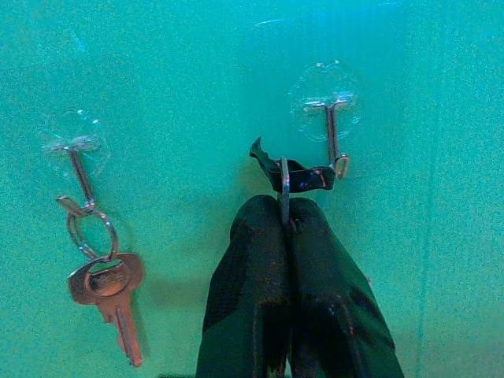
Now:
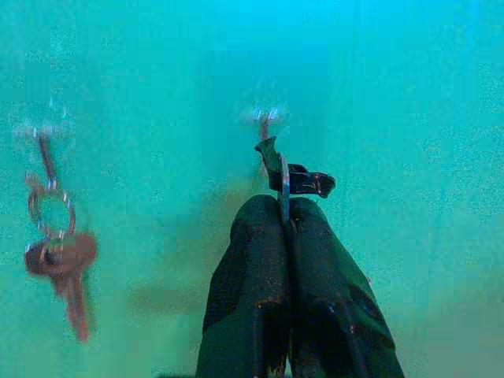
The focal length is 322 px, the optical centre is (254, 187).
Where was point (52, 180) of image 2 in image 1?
[89, 198]
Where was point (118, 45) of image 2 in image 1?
[147, 34]
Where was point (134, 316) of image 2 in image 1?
[189, 338]
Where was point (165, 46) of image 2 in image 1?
[201, 29]
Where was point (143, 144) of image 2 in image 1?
[185, 149]
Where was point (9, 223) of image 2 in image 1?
[51, 245]
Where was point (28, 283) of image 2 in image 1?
[77, 307]
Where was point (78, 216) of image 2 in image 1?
[120, 235]
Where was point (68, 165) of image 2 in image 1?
[104, 180]
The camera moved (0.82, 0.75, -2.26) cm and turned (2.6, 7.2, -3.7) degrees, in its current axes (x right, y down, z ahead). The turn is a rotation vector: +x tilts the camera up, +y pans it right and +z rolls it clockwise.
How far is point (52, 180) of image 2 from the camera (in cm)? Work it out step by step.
In image 1: (89, 198)
Lens distortion: small
Without the rotation = (89, 198) rotated by (-2.6, -7.2, 3.7) degrees = (33, 201)
Shift in y = 201 - 180 = 21 px
Pixels from centre = 201 - 187 = 14 px
Depth = (focal length * move down - pixels from centre * move ahead) / shift = (322 * 0.75 - 14 * (-2.26)) / 21 = (241.5 - (-31.64)) / 21 = 273.14 / 21 = 13.0 cm
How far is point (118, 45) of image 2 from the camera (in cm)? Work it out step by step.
In image 1: (147, 34)
Lens distortion: small
Without the rotation = (147, 34) rotated by (-2.6, -7.2, 3.7) degrees = (113, 37)
Shift in y = 37 - 45 = -8 px, too small to triangulate
Depth by eye ≈ 12.3 cm
